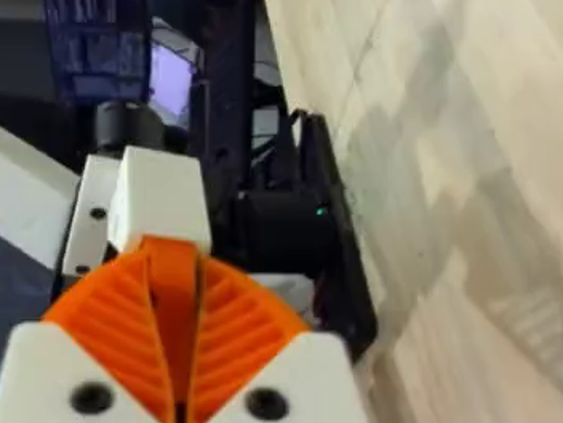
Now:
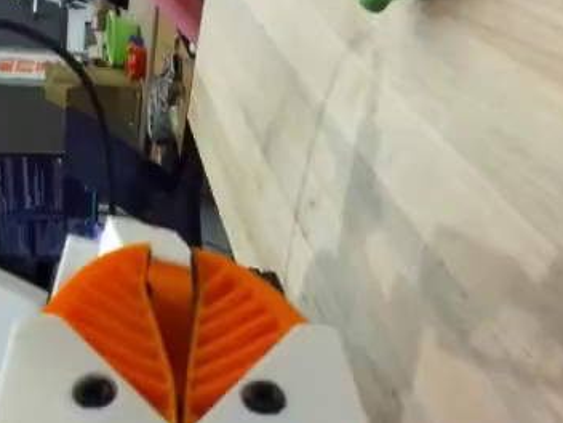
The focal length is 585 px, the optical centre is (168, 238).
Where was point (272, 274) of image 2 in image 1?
[320, 118]
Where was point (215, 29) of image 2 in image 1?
out of view
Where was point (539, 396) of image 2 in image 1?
out of view
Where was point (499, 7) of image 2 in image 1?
out of view
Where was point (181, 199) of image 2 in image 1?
[237, 19]
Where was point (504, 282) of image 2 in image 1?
[554, 162]
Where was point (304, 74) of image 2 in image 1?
out of view
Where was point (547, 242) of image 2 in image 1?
out of view
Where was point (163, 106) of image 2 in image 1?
out of view
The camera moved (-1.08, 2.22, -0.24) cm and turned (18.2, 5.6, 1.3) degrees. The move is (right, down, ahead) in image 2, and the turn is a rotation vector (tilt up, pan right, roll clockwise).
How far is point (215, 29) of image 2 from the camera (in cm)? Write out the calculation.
Match in image 1: out of view, so can't triangulate
Depth ≈ 62.7 cm
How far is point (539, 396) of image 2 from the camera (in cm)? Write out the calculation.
Match in image 1: out of view, so can't triangulate
Depth ≈ 20.9 cm
